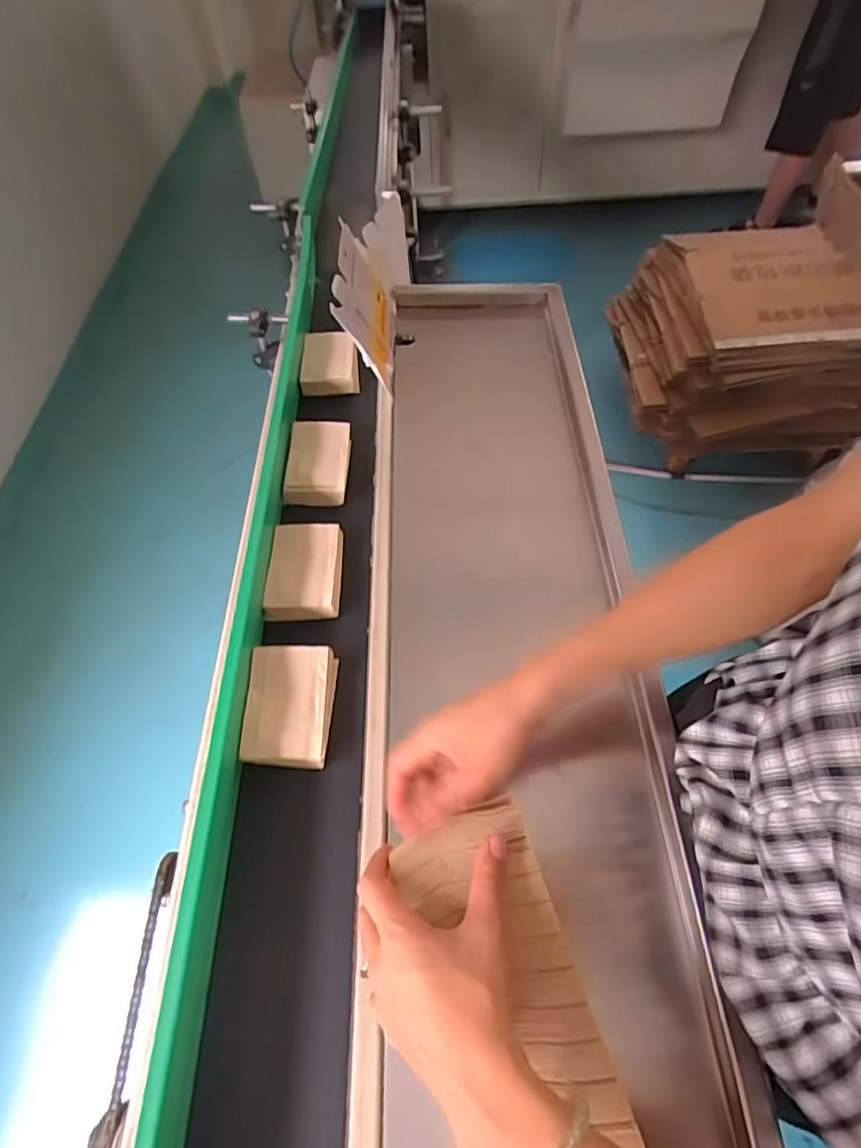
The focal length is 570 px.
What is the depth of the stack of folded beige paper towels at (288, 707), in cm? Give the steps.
Edge pixels: (288, 645), (288, 768)
True span ≈ 10.9 cm
Span in pixels = 768 − 645 = 123 px
Distance = focal length × true span / span in pixels = 570 × 10.9 / 123 = 50.5 cm
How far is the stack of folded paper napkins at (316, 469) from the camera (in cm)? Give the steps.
Edge pixels: (316, 420), (316, 506)
True span ≈ 10.2 cm
Span in pixels = 506 − 420 = 86 px
Distance = focal length × true span / span in pixels = 570 × 10.2 / 86 = 67.6 cm
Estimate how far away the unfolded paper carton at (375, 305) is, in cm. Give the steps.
Edge pixels: (399, 195), (379, 382)
True span ≈ 26.9 cm
Span in pixels = √((399 − 379)² + (382 − 195)²) = 188 px
Distance = focal length × true span / span in pixels = 570 × 26.9 / 188 = 81.6 cm
